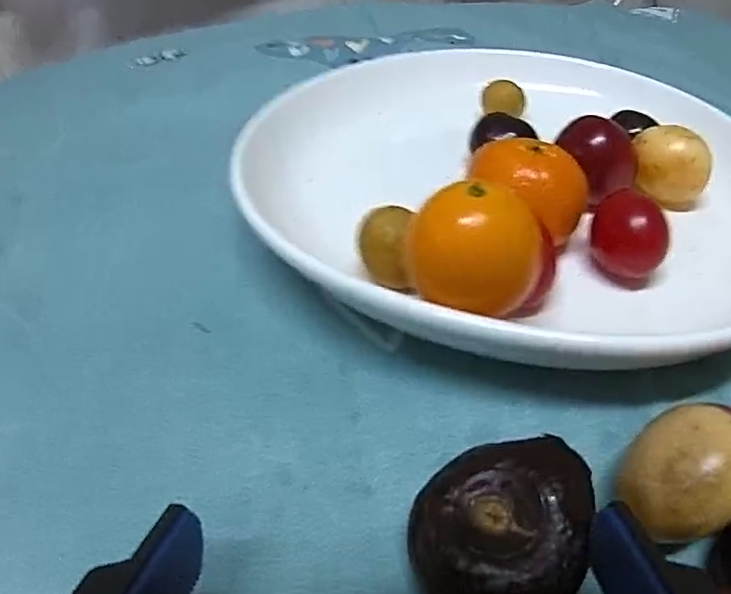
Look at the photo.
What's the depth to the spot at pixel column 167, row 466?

15 cm

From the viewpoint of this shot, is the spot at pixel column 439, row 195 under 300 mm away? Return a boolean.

true

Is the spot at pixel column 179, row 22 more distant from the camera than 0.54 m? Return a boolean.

true

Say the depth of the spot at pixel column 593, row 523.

11 cm

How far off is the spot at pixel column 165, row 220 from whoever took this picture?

25 cm

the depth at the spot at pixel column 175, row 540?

10 cm

